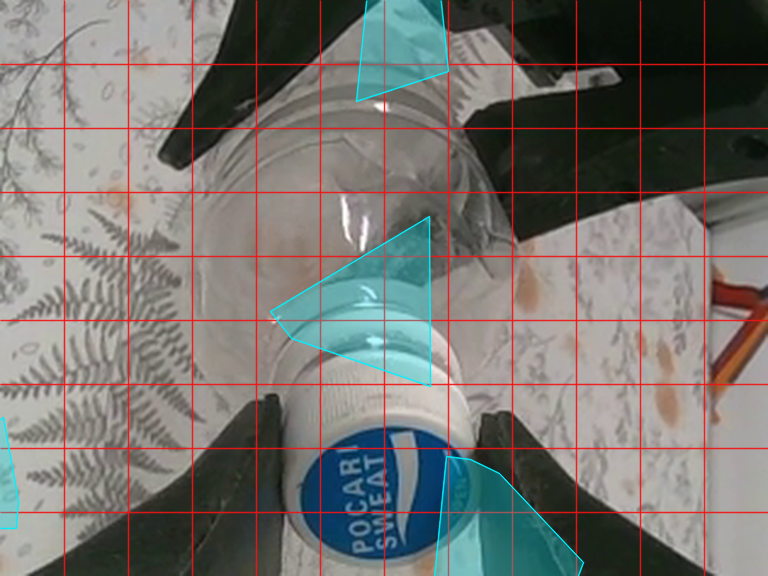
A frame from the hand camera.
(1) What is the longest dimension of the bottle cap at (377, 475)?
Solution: 4.8 centimeters
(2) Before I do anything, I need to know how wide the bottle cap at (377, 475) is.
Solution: 2.8 centimeters
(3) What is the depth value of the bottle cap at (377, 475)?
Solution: 13.6 centimeters
